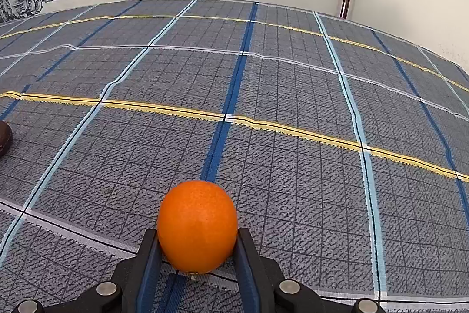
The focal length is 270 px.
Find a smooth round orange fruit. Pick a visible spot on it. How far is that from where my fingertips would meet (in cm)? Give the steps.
Where the fingertips would meet: at (198, 243), depth: about 12.9 cm
Smooth round orange fruit: at (196, 220), depth: about 10.0 cm
Forward = object depth - fingertip depth = 10.0 - 12.9 = -2.9 cm
Right of the fingertips: about -0.1 cm
Down from the fingertips: about -1.7 cm
Straight-line distance = sqrt(forward^2 + right^2 + down^2) = sqrt((-2.9)^2 + (-0.1)^2 + (-1.7)^2) = 3.4 cm
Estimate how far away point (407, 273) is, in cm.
10.6
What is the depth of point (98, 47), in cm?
28.5
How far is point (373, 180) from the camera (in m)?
0.148
